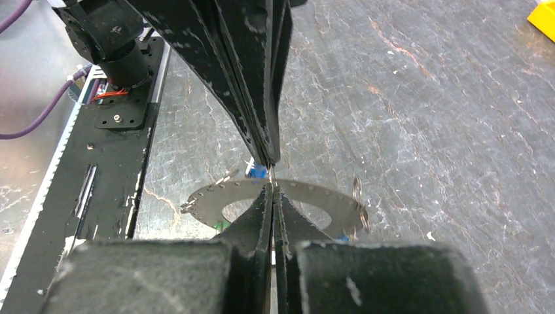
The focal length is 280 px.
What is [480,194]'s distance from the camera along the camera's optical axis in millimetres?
353

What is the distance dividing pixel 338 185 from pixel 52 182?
0.37m

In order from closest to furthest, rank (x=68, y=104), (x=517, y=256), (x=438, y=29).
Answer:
1. (x=517, y=256)
2. (x=68, y=104)
3. (x=438, y=29)

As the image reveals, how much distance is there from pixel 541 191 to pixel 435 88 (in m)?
0.19

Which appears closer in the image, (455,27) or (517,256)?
(517,256)

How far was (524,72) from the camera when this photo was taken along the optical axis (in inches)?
17.93

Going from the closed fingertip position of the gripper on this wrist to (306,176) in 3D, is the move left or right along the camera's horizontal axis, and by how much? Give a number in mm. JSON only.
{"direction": "right", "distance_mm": 41}

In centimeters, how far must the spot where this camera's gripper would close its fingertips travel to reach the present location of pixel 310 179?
22.3

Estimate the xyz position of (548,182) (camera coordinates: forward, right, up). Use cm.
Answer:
(35.9, 34.8, -3.2)

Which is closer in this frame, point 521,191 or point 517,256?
point 517,256

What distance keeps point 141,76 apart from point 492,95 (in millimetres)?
542

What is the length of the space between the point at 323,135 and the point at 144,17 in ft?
1.08

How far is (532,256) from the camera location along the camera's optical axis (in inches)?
12.40

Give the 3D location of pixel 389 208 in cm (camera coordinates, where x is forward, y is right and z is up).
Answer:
(34.6, 13.9, -6.2)

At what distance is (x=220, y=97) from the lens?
11.8 centimetres

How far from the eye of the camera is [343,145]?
0.39 m

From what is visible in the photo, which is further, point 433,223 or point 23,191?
point 23,191

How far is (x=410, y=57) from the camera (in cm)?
47.7

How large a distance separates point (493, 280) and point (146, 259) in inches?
15.26

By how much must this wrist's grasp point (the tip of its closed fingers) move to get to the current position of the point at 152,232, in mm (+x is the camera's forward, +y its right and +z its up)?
(186, -146, -72)

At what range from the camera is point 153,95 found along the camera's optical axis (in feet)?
1.45

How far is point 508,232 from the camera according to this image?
0.33 metres

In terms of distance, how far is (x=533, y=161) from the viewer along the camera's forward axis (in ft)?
1.23

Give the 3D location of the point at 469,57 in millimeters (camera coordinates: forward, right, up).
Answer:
(476, 328, 171)

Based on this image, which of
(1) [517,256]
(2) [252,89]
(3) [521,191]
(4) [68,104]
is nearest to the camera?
(2) [252,89]

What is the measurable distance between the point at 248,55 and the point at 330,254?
8.9 centimetres

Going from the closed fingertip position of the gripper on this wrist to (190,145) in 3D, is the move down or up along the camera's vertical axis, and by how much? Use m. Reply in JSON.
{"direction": "up", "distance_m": 0.034}
